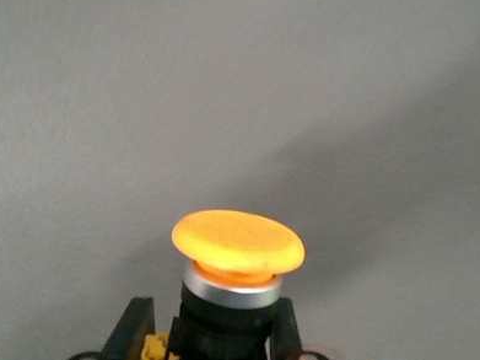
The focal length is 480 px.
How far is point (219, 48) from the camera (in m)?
0.206
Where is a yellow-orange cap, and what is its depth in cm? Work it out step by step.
Location: (230, 242)
Edge pixels: (172, 233), (304, 260)
Apparent size = sqrt((304 - 172)^2 + (260 - 233)^2) = 135 px
Physical size ≈ 4.0 cm
Depth = focal length * physical size / apparent size = 480 * 4.0 / 135 = 14.2 cm
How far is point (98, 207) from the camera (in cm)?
21.8
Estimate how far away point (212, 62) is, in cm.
20.7
